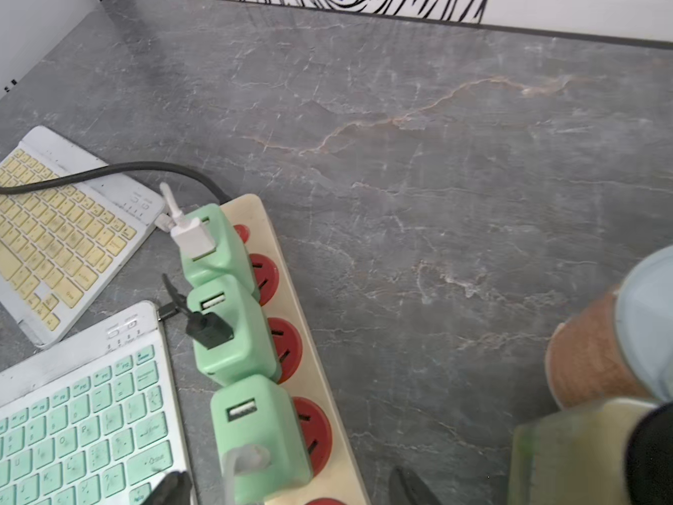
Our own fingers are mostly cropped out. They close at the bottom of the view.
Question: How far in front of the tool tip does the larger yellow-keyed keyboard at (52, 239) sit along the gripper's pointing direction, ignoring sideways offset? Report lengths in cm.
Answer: The larger yellow-keyed keyboard at (52, 239): 23cm.

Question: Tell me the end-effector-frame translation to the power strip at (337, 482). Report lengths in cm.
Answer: It's 2cm right, 5cm down and 4cm forward.

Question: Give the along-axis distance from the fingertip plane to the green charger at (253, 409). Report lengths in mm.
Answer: Something like 35mm.

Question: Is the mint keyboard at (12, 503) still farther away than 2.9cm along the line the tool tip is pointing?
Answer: yes

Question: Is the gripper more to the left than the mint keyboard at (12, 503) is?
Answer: no

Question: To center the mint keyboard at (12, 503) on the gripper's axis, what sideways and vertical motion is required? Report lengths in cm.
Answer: Go 18cm left and 12cm down.

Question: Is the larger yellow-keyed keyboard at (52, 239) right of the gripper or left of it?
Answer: Left.

